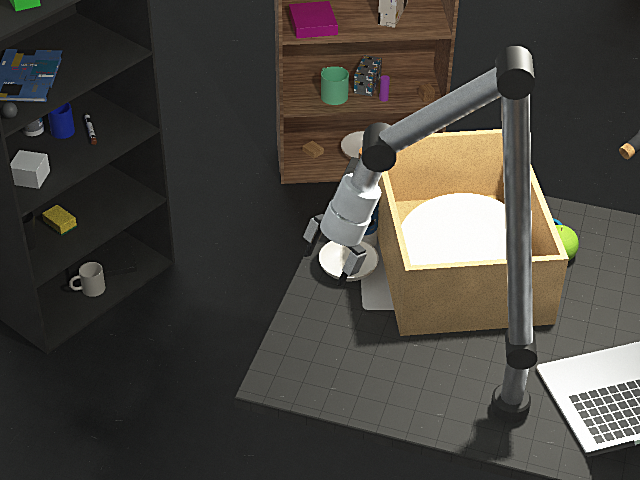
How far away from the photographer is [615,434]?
6.637 ft

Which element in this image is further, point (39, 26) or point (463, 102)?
point (39, 26)

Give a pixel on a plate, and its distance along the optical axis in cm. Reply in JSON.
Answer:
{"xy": [456, 230], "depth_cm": 233.6}

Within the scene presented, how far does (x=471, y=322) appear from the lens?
7.240 ft

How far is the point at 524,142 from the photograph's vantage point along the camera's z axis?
167.0 centimetres

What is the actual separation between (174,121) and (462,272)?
233.0 centimetres

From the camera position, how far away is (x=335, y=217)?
5.904ft

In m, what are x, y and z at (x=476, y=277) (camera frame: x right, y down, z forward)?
(0.285, 0.068, 2.128)

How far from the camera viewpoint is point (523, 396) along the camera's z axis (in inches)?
80.72

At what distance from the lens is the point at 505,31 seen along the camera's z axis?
4.74m

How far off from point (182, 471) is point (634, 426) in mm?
1422

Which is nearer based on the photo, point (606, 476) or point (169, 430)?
point (606, 476)

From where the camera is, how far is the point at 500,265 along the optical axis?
6.939 feet

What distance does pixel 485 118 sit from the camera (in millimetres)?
4289

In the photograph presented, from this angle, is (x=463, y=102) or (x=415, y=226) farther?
(x=415, y=226)

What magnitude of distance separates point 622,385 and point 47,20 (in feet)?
6.33

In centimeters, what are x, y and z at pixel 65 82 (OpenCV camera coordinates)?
(-66.4, -41.1, 305.1)

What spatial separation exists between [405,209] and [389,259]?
23.1 cm
